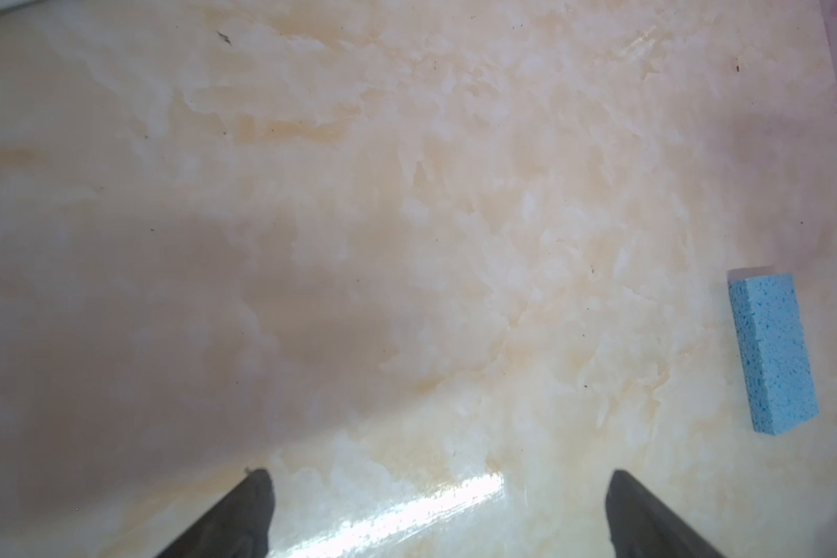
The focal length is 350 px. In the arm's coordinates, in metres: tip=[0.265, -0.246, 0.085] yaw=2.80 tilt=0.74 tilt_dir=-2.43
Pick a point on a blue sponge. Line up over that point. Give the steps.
Blue sponge: at (762, 296)
Spot straight below the gripper: (366, 433)
Offset right in the image ≈ 0.326 m
Offset up in the image ≈ 0.076 m
Image right, in the arm's axes = (cos(yaw), sin(yaw)) = (cos(2.80), sin(2.80)) = (-0.942, 0.335)
Image up, in the arm's axes = (-sin(yaw), cos(yaw)) = (-0.335, -0.942)
Move = offset right × image right + offset up × image up = 0.326 × (-0.942, 0.335) + 0.076 × (-0.335, -0.942) = (-0.333, 0.038) m
Target = tip + move = (0.265, -0.246) + (-0.333, 0.038) = (-0.068, -0.208) m
Length of the move = √((-0.333)² + 0.038²) = 0.335 m
Already lined up (within 0.02 m)? 0.335 ≥ 0.02, so no
